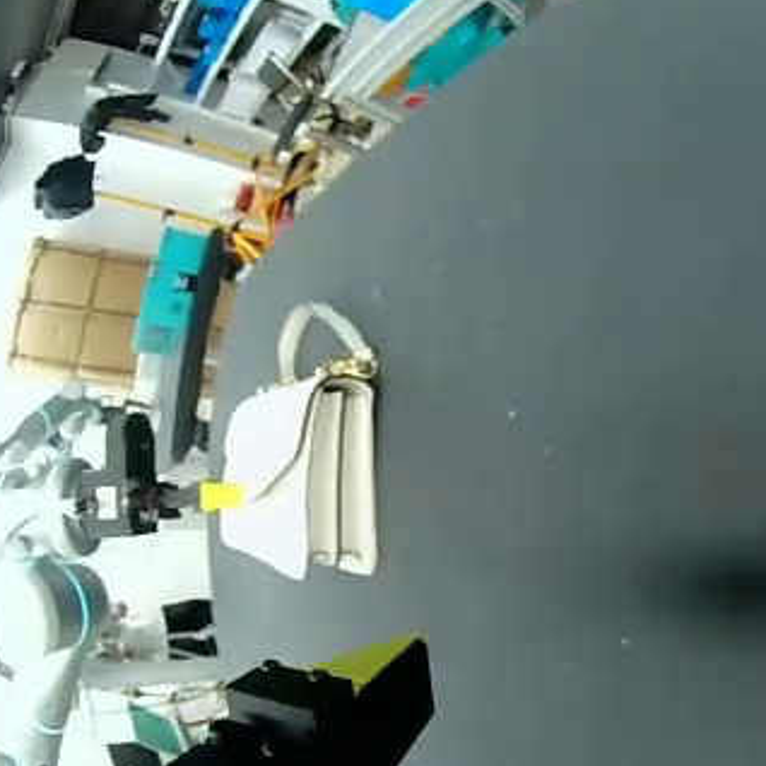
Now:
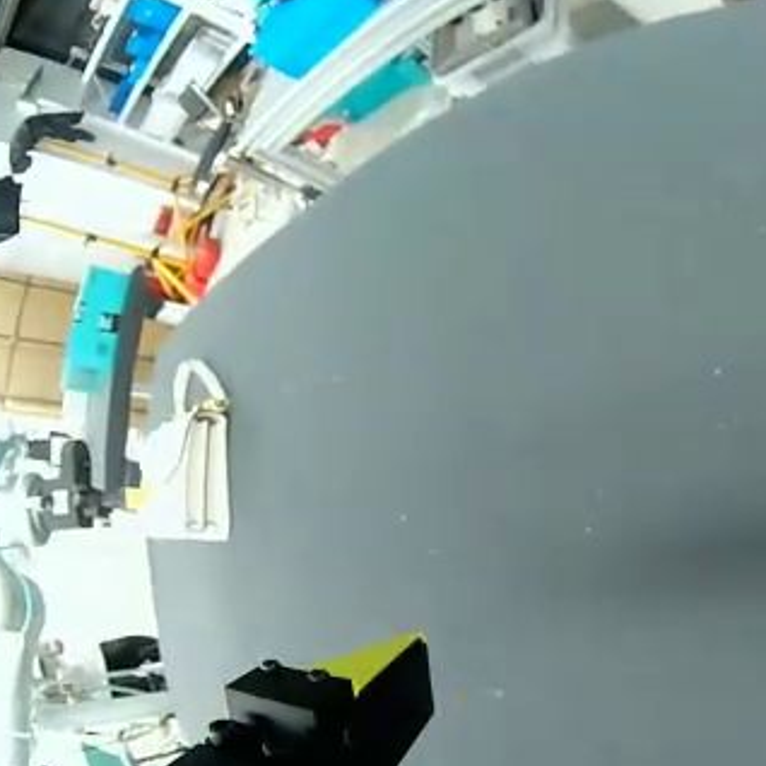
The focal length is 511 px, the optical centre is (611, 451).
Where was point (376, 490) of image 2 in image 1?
[479, 385]
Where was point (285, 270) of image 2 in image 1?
[378, 179]
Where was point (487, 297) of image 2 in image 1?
[630, 155]
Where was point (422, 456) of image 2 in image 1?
[543, 336]
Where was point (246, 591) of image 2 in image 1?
hidden
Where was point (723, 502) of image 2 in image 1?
out of view
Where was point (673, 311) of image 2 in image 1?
out of view
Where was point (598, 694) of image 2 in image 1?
out of view
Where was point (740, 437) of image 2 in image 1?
out of view
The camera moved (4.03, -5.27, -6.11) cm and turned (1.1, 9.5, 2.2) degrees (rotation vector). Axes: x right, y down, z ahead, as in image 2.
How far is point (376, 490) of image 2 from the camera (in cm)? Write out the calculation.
In image 1: (479, 385)
Lens distortion: too large to triangulate
Estimated depth ≈ 31.5 cm
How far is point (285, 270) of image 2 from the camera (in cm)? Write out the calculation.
In image 1: (378, 179)
Lens distortion: too large to triangulate
Estimated depth ≈ 40.7 cm
